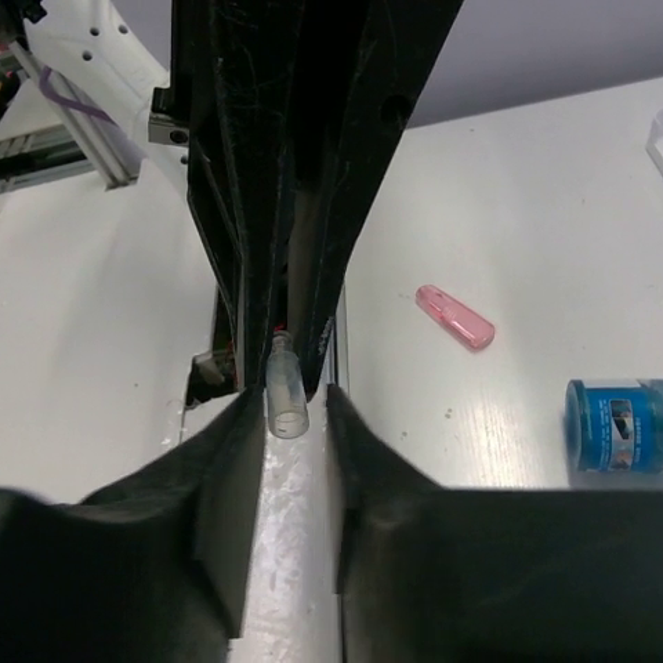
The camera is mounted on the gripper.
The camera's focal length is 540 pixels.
### Would the gripper have to move left or right to meet the pink stub at (448, 311)?
Right.

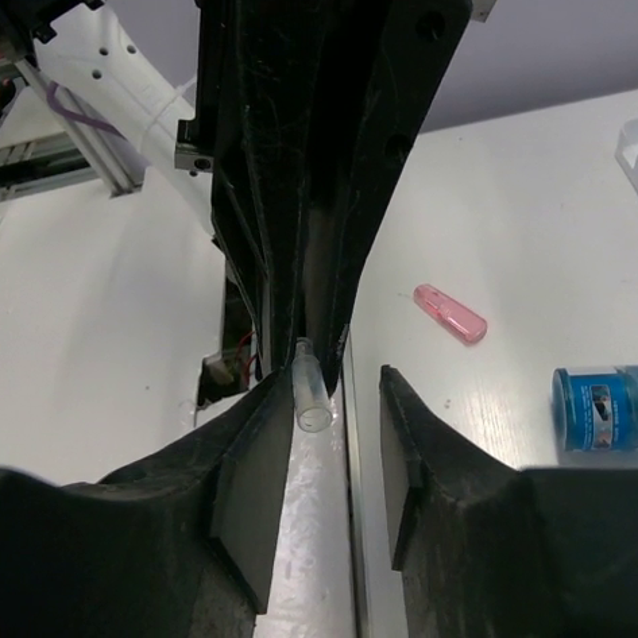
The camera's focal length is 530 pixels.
### Would the gripper have to move left or right to meet the pink stub at (461, 321)?
Right.

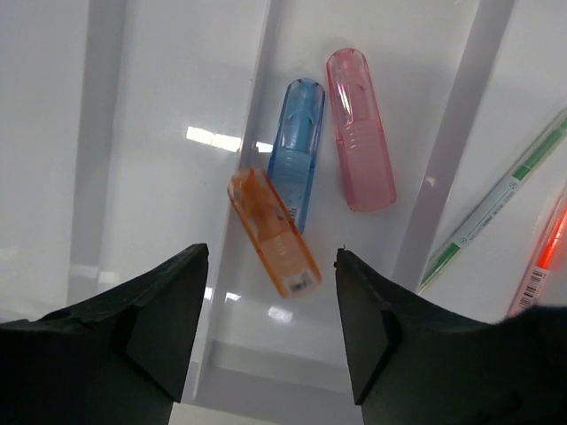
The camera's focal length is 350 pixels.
### Would the gripper have to move left or right to meet the orange pen at (550, 251)?
Right.

